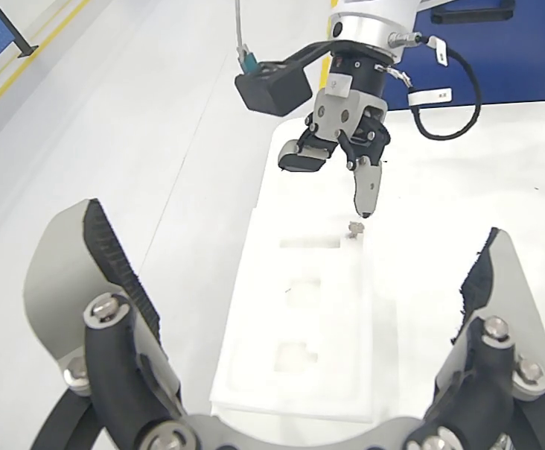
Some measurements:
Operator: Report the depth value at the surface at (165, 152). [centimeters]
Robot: 179.0 centimeters, roughly.
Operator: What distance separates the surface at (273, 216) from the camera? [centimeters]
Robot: Approximately 60.1 centimeters.
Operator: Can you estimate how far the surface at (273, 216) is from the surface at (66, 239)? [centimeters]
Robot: About 50.7 centimeters, straight-line.
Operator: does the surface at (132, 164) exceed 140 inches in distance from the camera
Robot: No
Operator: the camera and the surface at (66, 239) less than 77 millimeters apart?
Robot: No
